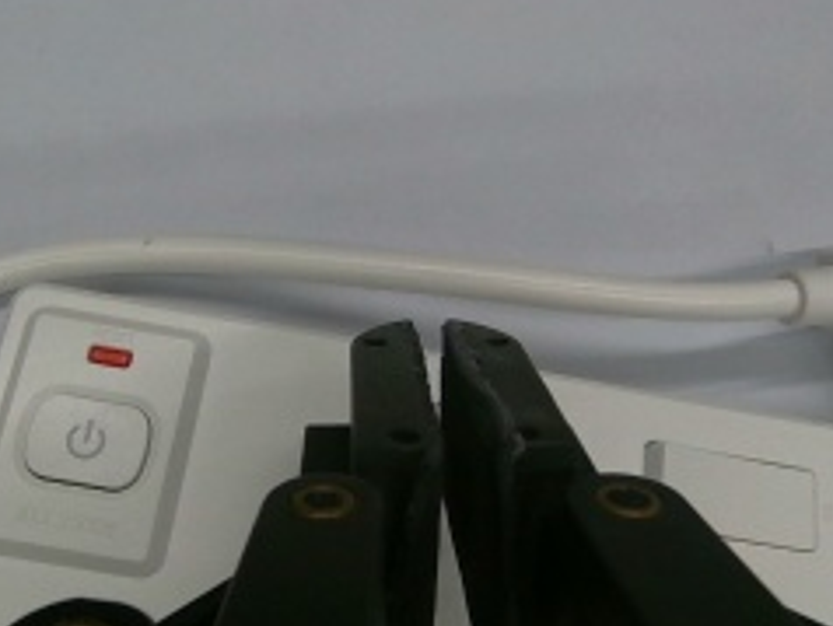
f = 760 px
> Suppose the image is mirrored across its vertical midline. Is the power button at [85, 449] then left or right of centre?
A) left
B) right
B)
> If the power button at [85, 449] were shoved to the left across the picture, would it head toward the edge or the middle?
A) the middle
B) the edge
B)
